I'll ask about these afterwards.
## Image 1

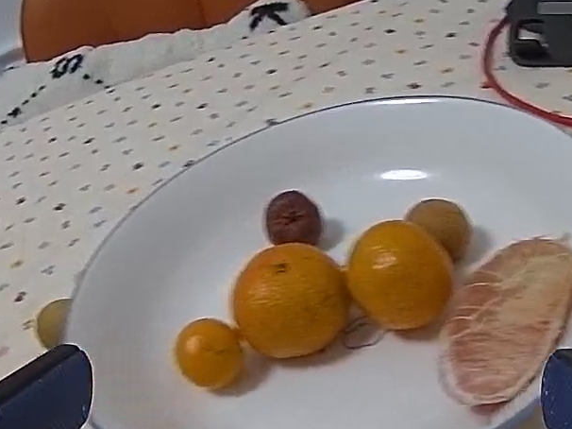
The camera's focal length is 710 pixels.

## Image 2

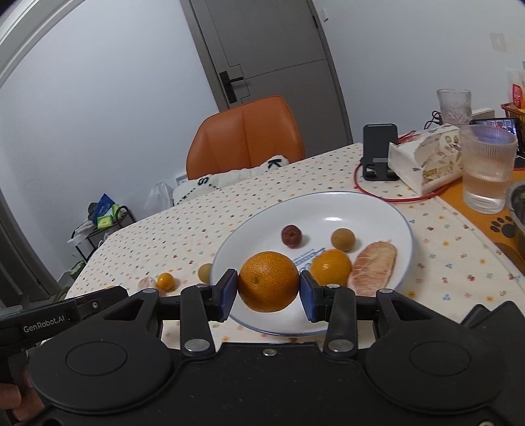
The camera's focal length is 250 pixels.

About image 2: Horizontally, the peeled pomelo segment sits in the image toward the right.
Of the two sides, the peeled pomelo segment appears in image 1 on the right.
